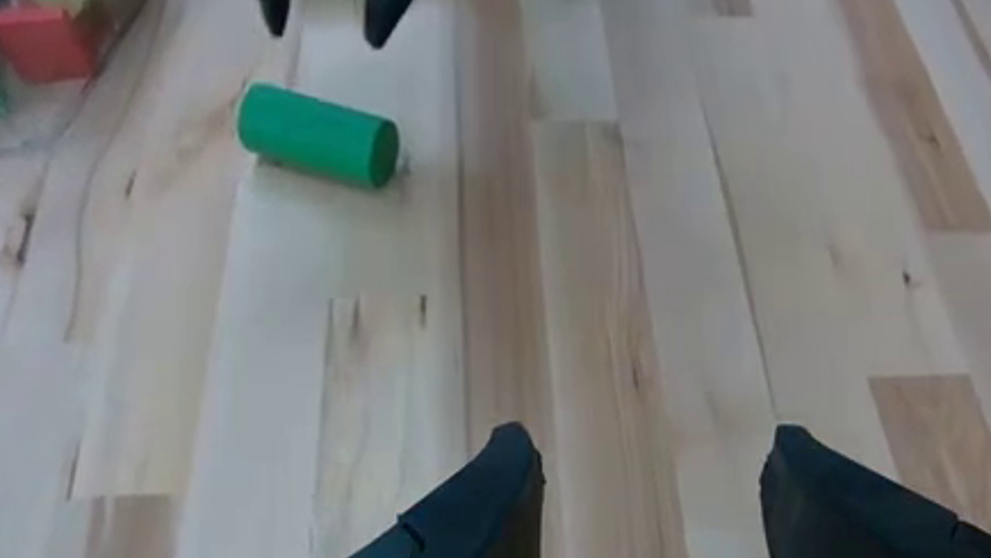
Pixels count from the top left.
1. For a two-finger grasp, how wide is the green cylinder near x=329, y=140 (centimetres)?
3.0 cm wide.
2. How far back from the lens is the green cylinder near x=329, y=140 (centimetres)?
30.6 cm or so.
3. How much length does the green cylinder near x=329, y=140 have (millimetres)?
67 mm.
